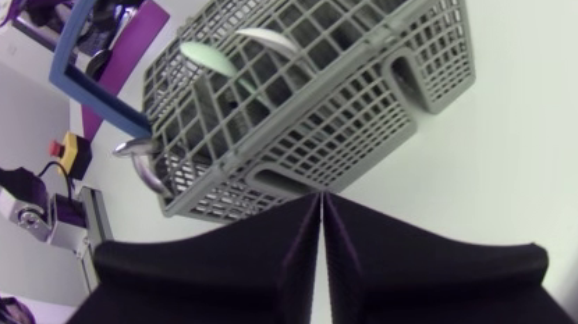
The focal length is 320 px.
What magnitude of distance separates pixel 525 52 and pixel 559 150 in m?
0.086

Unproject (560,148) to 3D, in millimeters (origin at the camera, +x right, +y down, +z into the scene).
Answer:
(186, -2, 160)

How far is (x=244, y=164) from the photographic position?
170mm

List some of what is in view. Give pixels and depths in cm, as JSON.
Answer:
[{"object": "basket", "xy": [311, 77], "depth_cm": 14.8}, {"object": "spoon", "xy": [206, 59], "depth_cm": 16.1}]

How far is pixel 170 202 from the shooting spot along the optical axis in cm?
18.0

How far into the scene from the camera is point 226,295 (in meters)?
0.040

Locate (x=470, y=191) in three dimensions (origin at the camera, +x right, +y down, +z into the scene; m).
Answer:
(0.124, 0.024, 0.194)

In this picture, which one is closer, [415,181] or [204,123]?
[204,123]

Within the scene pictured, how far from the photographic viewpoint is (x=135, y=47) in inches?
23.95

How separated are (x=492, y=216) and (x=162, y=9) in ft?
2.271

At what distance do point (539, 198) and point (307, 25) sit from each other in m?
0.188

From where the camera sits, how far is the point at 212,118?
0.596 feet

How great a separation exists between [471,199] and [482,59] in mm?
114

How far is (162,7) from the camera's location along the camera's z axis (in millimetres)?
607

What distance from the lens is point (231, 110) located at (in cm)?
17.7

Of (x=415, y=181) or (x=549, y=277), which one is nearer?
(x=549, y=277)

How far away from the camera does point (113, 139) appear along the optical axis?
1.746ft

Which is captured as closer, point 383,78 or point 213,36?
point 383,78
